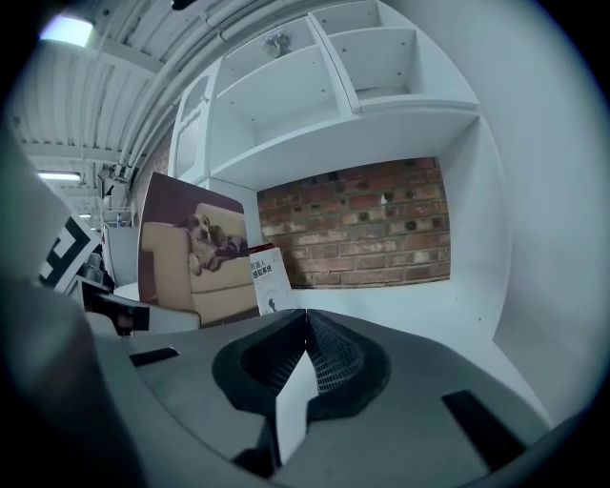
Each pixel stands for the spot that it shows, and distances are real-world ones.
(1) Say how far the spot at [317, 326] is from the spot at [354, 324].
Solution: 0.024 m
(2) how much deeper in the frame is the spot at [416, 194] than the spot at [354, 324]
Solution: 0.361 m
(3) Kindly provide the distance between the spot at [290, 147] and the spot at [300, 281].
Solution: 0.524 m
(4) So how far away from us is the spot at [349, 227] in this picture?
Solution: 0.542 m
